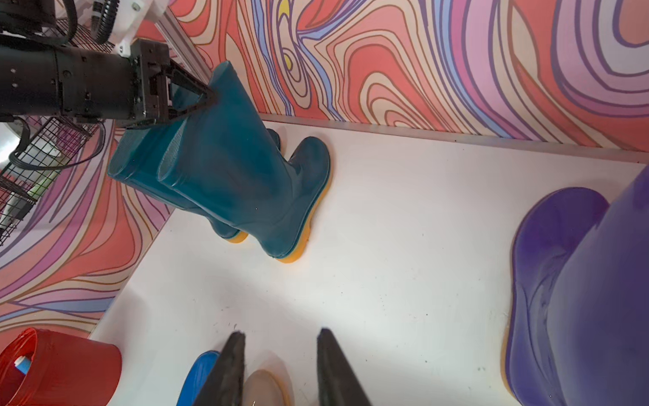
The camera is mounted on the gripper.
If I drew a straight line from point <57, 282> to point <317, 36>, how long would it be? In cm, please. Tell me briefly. Close to 69.2 centimeters.
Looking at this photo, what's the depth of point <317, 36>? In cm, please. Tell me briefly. Maybe 50.0 centimeters.
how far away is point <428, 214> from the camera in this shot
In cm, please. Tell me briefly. Approximately 47.3 centimeters.
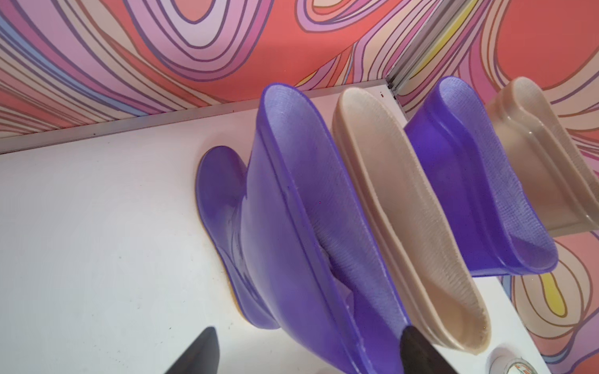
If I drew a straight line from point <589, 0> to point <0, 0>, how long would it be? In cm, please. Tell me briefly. Close to 69.2 centimeters.
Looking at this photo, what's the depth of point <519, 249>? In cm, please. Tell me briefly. Maybe 17.8 centimeters.
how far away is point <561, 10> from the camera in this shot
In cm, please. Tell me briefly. Approximately 38.4 centimeters.
